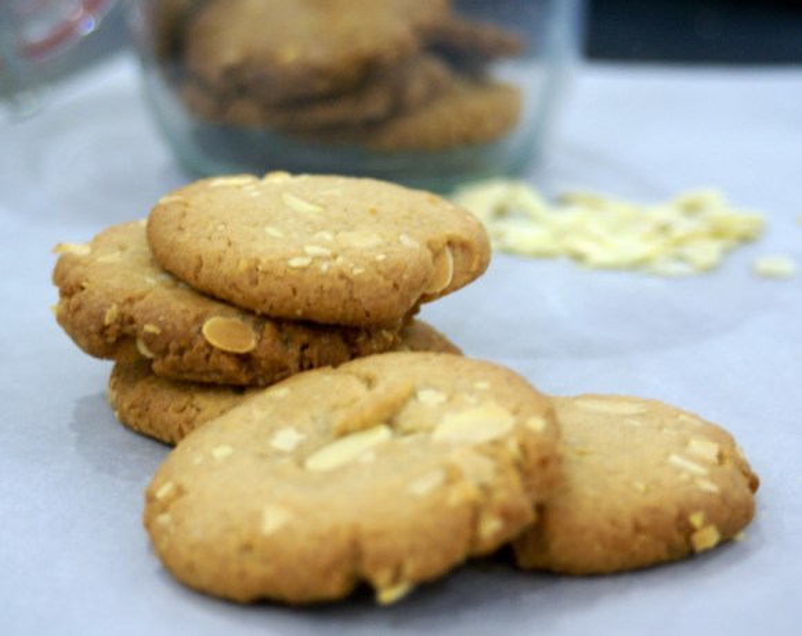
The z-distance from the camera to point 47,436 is 36.1 centimetres.
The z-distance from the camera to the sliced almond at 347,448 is 30.3 centimetres.
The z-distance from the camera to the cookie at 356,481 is 29.2 centimetres.
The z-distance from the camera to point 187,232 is 34.8 centimetres.
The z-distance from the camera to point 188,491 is 30.4 centimetres.
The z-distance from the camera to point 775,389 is 38.8 centimetres.
